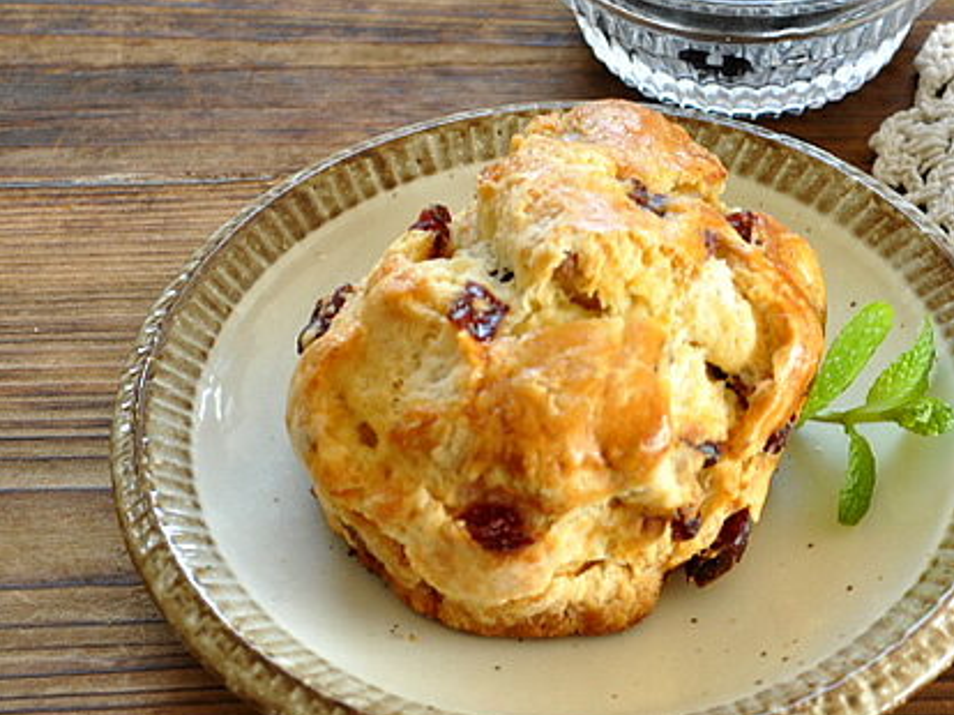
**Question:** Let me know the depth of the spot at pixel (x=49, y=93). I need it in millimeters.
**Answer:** 536 millimeters

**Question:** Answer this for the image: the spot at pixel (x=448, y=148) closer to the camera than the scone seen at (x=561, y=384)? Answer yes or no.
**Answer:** No

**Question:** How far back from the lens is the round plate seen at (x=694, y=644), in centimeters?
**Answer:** 41.3 centimeters

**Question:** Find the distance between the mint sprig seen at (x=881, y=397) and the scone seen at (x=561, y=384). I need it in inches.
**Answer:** 2.7 inches

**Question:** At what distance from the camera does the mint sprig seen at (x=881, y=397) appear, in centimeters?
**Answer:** 44.0 centimeters

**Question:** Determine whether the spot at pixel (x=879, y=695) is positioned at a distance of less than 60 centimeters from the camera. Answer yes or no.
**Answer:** Yes

